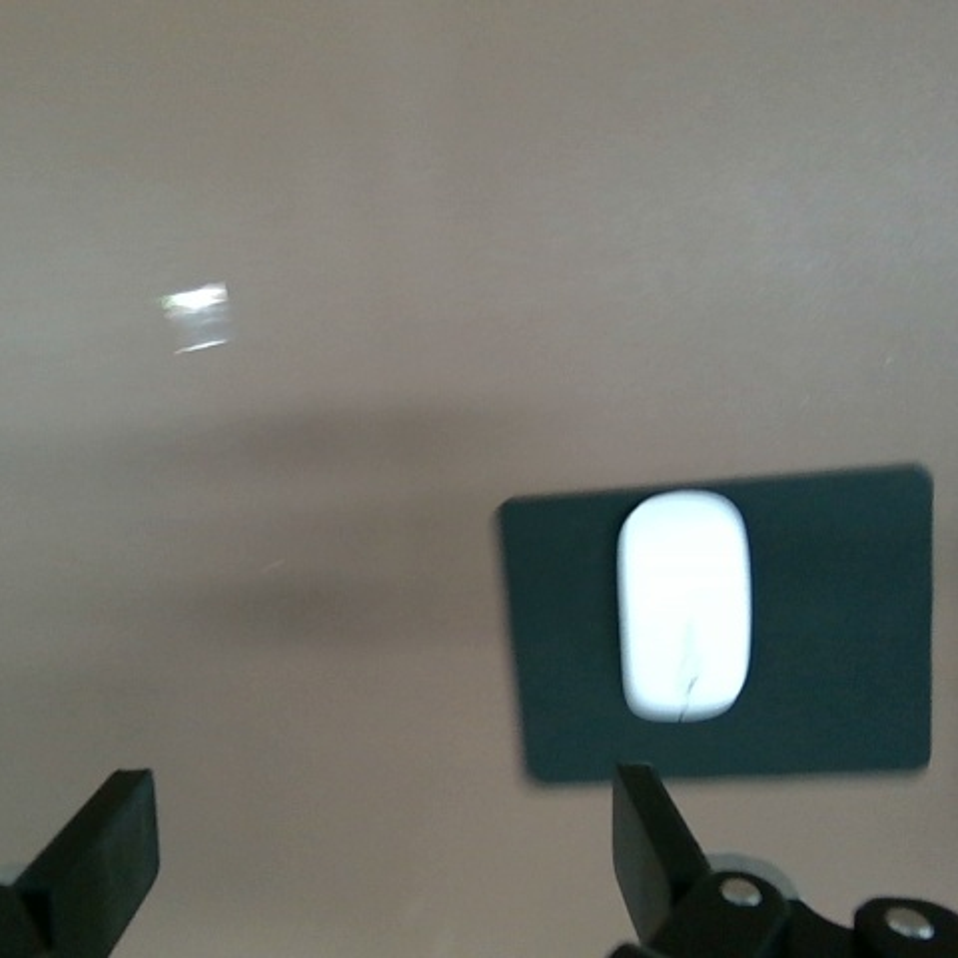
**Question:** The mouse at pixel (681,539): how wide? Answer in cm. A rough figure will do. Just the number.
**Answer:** 6

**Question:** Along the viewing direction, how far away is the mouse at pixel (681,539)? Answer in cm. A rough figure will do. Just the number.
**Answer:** 38

